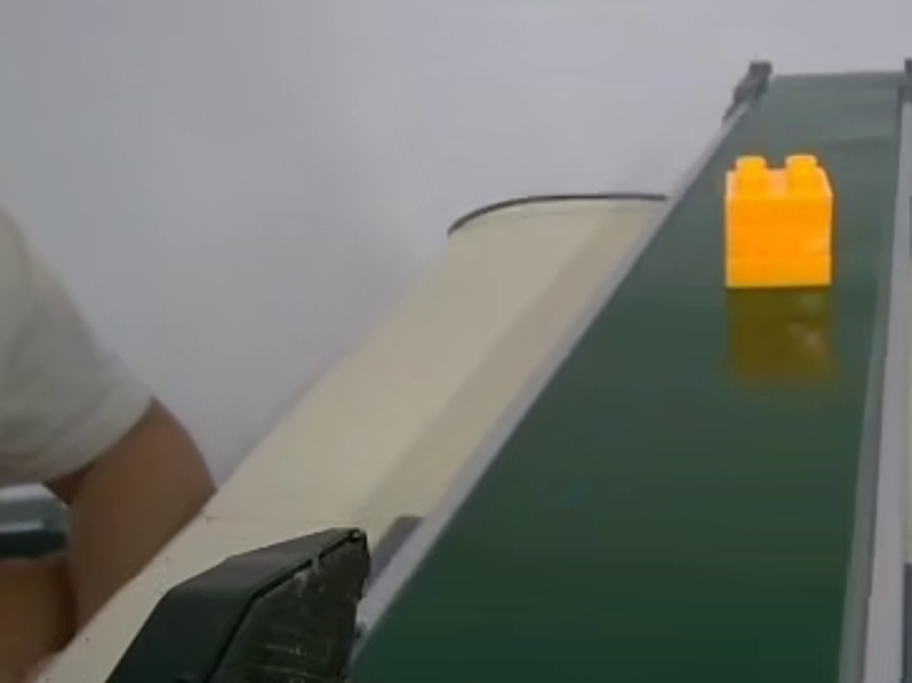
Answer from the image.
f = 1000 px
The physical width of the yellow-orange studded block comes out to 1.2 inches.
